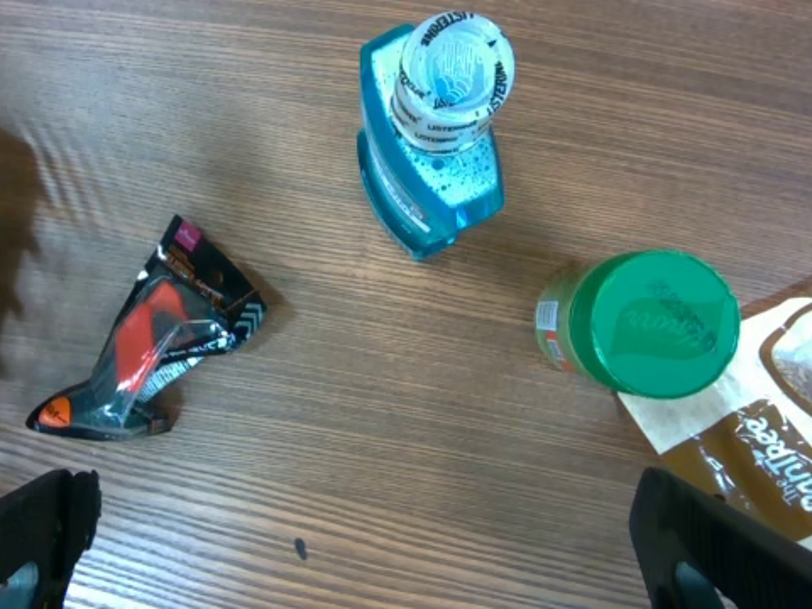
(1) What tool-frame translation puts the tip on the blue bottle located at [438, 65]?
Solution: 0.022 m right, 0.066 m up, 0.089 m forward
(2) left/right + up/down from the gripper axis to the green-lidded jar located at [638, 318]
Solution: 0.121 m right, 0.037 m down
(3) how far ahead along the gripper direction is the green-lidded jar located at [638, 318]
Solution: 0.139 m
